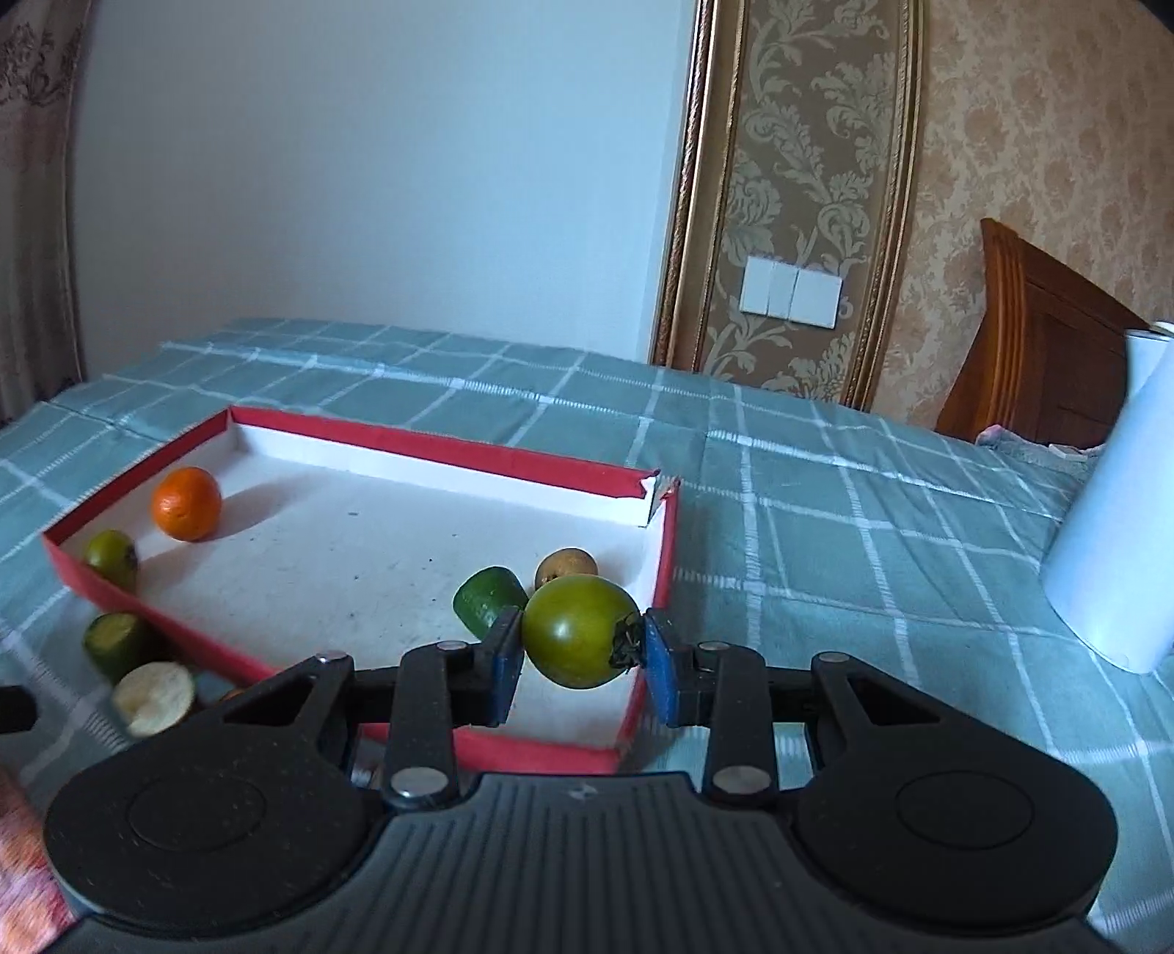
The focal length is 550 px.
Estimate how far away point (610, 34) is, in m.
0.654
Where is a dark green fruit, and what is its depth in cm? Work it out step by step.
Position in the image: (491, 588)
Opposite edges: (460, 620), (516, 577)
Apparent size = sqrt((516 - 460)**2 + (620 - 577)**2) = 71 px
True size ~ 3.1 cm
Distance = focal length * true size / apparent size = 550 * 3.1 / 71 = 24.0 cm
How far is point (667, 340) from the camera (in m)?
0.819
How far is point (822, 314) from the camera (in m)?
0.813
